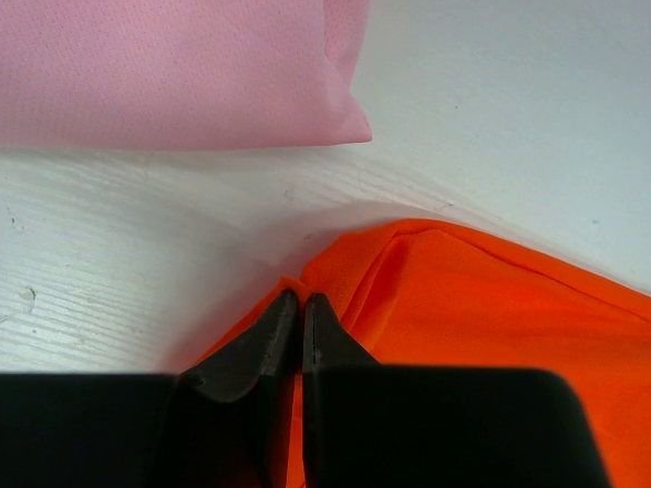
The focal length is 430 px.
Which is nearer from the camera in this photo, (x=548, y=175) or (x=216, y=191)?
(x=216, y=191)

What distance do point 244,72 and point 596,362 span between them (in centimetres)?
23.5

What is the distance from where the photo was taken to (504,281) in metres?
0.207

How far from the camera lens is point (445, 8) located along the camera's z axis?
0.171 m

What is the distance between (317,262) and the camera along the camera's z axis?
179mm

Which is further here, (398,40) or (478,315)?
(478,315)

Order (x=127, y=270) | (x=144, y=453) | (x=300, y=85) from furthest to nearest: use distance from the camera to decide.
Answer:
(x=127, y=270)
(x=300, y=85)
(x=144, y=453)

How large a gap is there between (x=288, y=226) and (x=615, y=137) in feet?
0.541

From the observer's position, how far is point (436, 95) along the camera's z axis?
180 millimetres

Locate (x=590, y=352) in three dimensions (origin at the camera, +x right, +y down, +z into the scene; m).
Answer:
(0.143, 0.058, 0.233)

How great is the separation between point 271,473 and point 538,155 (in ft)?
0.612

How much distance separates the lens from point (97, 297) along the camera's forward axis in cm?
16.2

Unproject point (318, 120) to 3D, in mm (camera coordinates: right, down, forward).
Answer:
(-2, -34, 118)

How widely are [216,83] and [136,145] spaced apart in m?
0.030

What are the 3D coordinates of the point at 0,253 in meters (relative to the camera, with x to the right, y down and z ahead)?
(-0.115, 0.004, 0.149)

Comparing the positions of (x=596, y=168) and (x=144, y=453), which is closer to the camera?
(x=144, y=453)

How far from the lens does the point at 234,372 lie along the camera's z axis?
7.9cm

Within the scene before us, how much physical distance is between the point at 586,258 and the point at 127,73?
226 millimetres

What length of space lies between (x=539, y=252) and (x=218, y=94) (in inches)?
6.74

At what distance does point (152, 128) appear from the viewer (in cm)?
11.2

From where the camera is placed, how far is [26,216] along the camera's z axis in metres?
0.148

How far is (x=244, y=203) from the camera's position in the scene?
6.64 inches

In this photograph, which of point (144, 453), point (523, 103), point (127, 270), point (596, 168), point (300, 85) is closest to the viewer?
point (144, 453)
